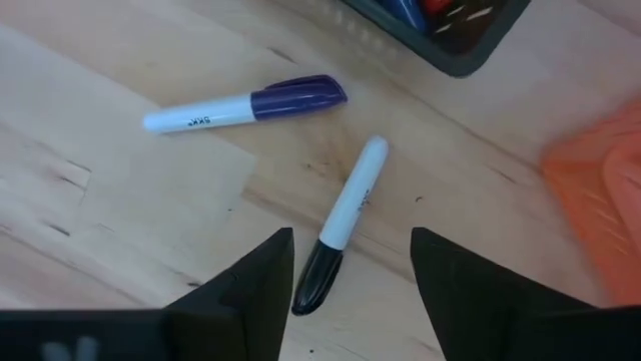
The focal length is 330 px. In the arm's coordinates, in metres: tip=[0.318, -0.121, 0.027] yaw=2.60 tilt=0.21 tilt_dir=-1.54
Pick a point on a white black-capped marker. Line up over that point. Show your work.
White black-capped marker: pixel (342, 221)
Going straight down, the gripper lands at: (354, 213)
Gap right in the picture ≈ -0.005 m
Gap up in the picture ≈ -0.003 m
Picture right, in the arm's axes = (cos(yaw), sin(yaw)) = (cos(2.60), sin(2.60)) = (-0.857, 0.516)
Picture up, in the arm's axes = (-sin(yaw), cos(yaw)) = (-0.516, -0.857)
Move = gap right × picture right + gap up × picture up = -0.005 × (-0.857, 0.516) + (-0.003) × (-0.516, -0.857) = (0.006, 0.000) m
Target = tip + move = (0.318, -0.121) + (0.006, 0.000) = (0.324, -0.121) m
Length of the move = √(0.006² + 0.000²) = 0.006 m
Lined up before moving (within 0.02 m)? 0.006 < 0.02, so yes
